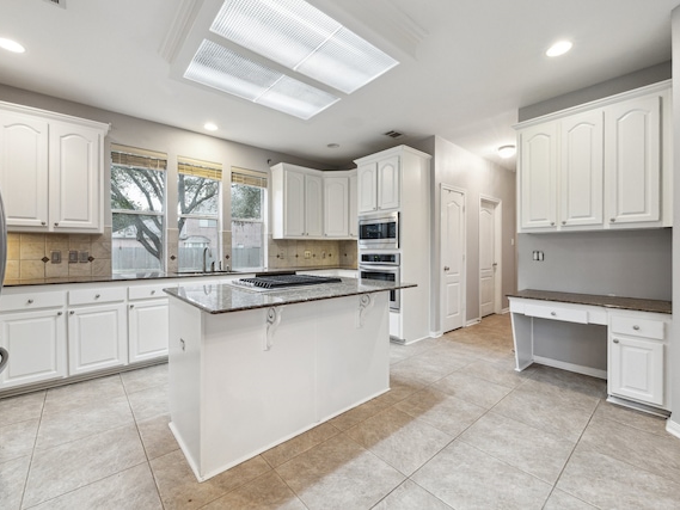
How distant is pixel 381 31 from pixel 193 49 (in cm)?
132

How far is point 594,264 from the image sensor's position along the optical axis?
3189mm

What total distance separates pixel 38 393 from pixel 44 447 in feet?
3.43

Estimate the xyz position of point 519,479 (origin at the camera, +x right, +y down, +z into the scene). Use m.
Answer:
(0.97, 1.23, 1.75)

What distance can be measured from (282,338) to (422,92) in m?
2.80

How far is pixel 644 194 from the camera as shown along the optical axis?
2636 mm

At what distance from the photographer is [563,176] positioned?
307 centimetres

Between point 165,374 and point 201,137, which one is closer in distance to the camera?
point 165,374

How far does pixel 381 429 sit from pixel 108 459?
1.73 m

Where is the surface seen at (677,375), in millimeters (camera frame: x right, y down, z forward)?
(2258, 811, 2199)

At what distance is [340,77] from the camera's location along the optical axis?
2.61m

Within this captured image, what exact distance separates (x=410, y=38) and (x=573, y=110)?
1771 millimetres

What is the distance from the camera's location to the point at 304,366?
7.03ft

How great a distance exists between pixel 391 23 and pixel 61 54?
2.66 meters

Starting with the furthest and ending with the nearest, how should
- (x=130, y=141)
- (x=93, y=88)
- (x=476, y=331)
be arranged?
(x=476, y=331) → (x=130, y=141) → (x=93, y=88)

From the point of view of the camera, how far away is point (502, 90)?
3.24m

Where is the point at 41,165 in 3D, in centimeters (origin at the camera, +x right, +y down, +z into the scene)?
(-285, -85, 285)

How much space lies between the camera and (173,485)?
1.63 metres

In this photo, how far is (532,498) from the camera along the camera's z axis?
1615 mm

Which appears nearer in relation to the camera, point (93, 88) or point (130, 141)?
point (93, 88)

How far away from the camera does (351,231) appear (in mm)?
5333

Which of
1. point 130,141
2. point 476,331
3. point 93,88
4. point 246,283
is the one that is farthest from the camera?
point 476,331

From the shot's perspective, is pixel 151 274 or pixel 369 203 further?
pixel 369 203
